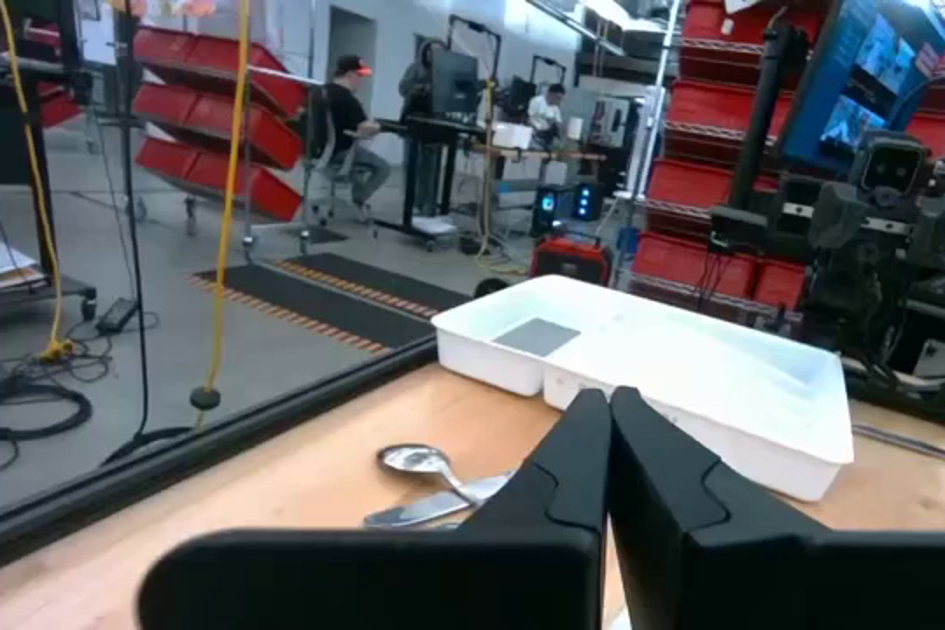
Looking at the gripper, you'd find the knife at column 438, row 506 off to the left in this shot.
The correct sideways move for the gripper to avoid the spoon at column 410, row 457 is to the right.
